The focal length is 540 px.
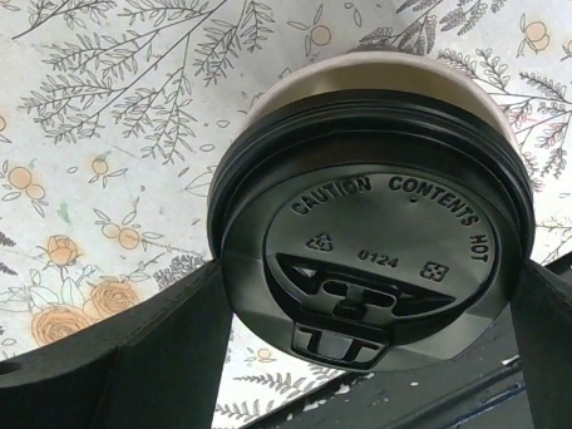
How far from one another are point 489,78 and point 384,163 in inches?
5.90

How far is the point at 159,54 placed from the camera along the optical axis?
0.27 metres

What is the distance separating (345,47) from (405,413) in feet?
0.74

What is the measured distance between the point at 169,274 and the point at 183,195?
5.0cm

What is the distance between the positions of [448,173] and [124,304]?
252 millimetres

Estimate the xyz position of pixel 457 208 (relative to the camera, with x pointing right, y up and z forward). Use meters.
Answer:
(0.042, 0.001, 0.127)

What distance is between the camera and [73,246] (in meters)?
0.32

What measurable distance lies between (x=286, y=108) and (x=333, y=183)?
0.077 feet

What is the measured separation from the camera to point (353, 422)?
13.58 inches

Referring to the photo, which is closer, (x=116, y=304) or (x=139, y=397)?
(x=139, y=397)

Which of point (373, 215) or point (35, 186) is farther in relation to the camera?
point (35, 186)

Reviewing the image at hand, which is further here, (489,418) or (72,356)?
(489,418)

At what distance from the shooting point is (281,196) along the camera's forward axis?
0.13 m

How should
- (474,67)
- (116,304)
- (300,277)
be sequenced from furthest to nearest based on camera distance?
1. (116,304)
2. (474,67)
3. (300,277)

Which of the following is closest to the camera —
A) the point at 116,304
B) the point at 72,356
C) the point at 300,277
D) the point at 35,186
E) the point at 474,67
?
the point at 72,356

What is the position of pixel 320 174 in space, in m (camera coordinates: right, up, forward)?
(0.008, 0.009, 0.127)

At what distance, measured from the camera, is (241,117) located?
0.27m

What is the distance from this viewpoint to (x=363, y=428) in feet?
1.14

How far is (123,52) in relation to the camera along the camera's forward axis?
10.50 inches

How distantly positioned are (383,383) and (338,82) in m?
0.24

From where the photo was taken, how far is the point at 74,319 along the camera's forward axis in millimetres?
341

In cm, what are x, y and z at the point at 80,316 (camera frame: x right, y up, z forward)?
(-11.6, -5.9, 33.9)

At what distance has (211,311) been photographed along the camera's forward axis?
12.8 cm
